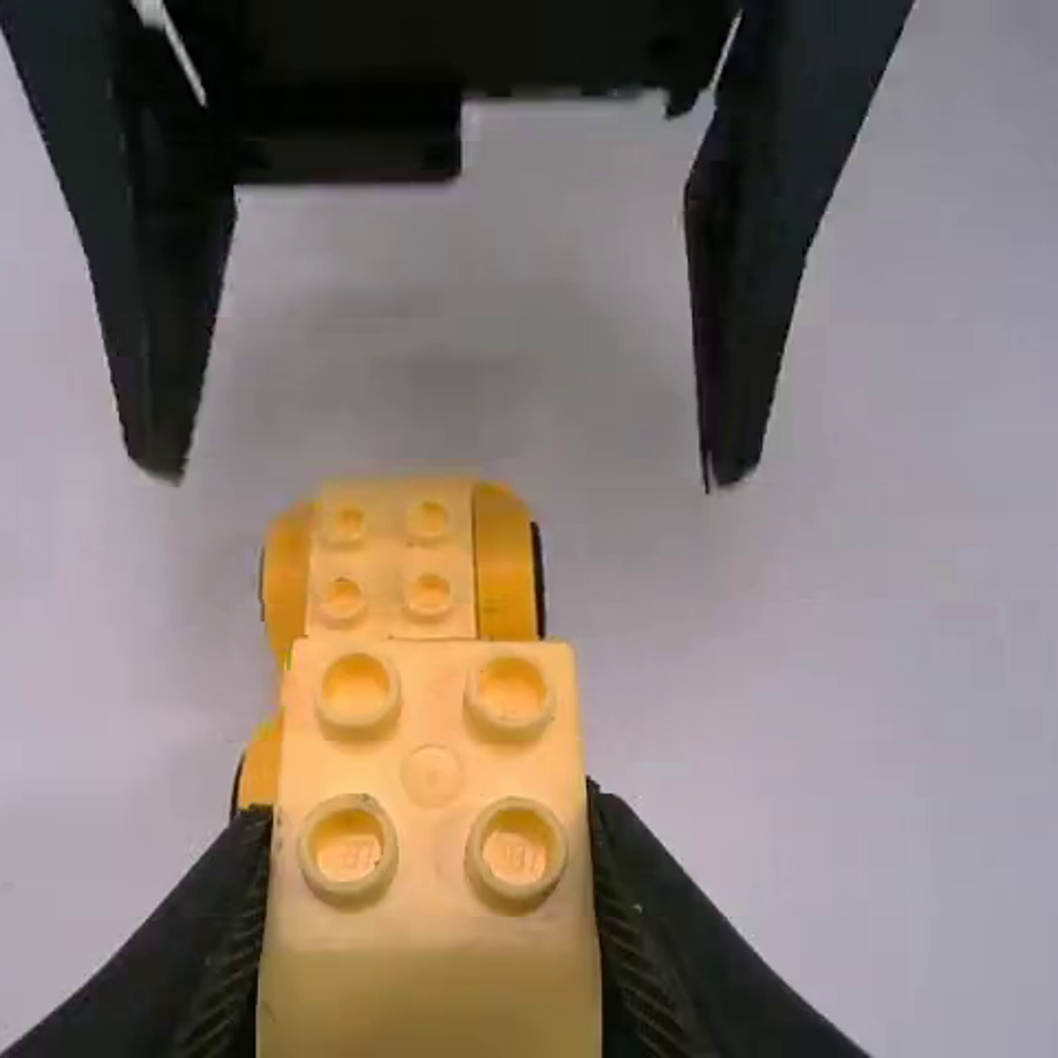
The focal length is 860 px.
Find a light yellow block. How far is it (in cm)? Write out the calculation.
Pixel: (433, 926)
Opposite edges: (274, 848), (587, 848)
Apparent size = 587 − 274 = 313 px
Actual size ≈ 3.1 cm
Distance = focal length × actual size / apparent size = 860 × 3.1 / 313 = 8.5 cm
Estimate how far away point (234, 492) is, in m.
0.227
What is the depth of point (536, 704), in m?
0.094
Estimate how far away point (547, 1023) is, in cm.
7.9
